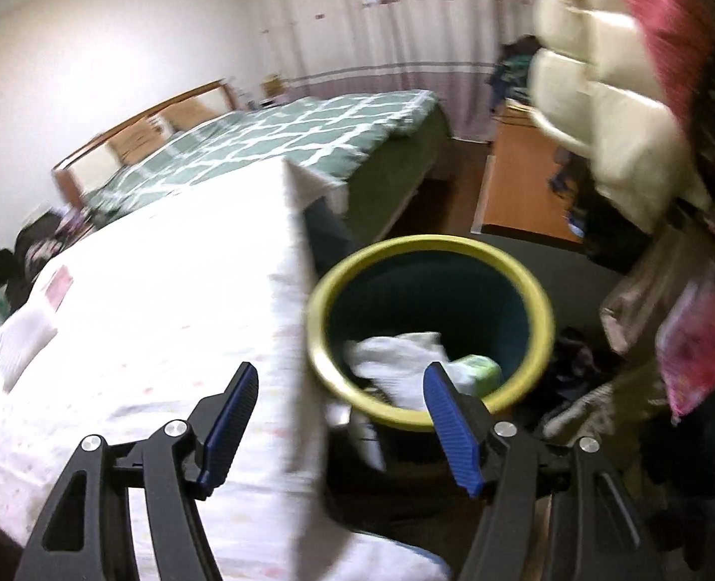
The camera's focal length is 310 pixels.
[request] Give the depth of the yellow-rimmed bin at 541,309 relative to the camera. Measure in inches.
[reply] 10.0 in
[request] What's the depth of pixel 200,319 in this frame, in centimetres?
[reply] 24.7 cm
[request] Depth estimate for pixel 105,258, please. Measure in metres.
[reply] 0.397 m
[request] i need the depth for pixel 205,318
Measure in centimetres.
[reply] 24.7 cm
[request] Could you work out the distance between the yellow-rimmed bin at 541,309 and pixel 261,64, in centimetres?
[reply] 388.3 cm
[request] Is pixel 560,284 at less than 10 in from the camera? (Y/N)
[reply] N
